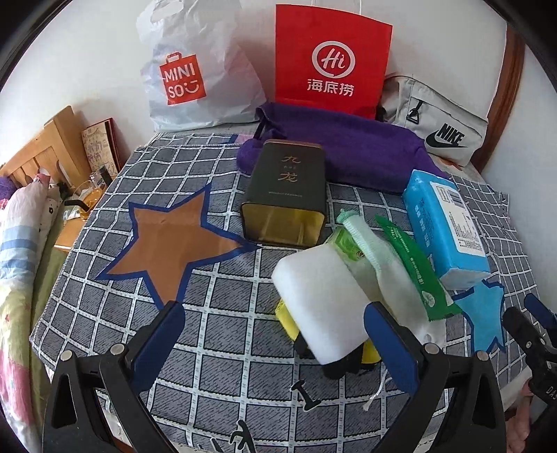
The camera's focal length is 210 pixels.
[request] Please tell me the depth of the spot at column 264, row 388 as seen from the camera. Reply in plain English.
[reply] About 5.9 inches from the camera.
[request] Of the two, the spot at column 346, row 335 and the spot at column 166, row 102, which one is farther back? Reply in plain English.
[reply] Probably the spot at column 166, row 102.
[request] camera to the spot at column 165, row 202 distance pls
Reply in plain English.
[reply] Approximately 10.3 inches.
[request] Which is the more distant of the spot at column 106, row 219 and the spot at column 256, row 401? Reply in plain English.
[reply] The spot at column 106, row 219 is further away.
